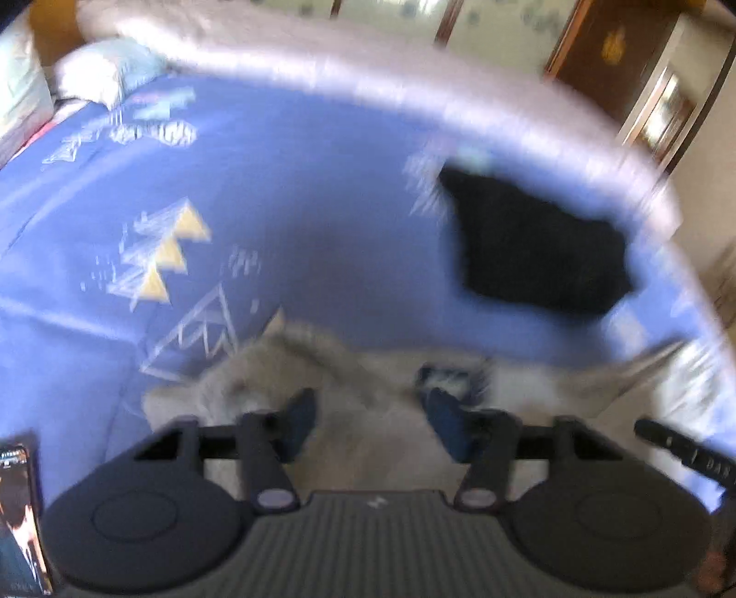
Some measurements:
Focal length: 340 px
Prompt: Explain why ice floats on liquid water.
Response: Ice floats because water expands as it freezes, making ice less dense than liquid water.

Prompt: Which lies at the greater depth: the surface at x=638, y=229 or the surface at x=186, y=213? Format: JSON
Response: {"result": "surface at x=638, y=229"}

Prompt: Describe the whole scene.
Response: A bed with a blue sheet decorated with white line drawings and yellow triangles fills most of the view. A crumpled light grey-beige cloth lies just beyond the black gripper, with a black folded cloth farther back. A lit phone screen shows at the lower left, and pillows are at the upper left.

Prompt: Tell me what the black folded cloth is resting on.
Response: The black folded cloth is on the blue patterned bedspread.

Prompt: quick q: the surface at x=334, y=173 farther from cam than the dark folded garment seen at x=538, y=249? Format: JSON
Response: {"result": true}

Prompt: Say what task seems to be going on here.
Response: The gripper seems to be handling or folding clothes on a bed.

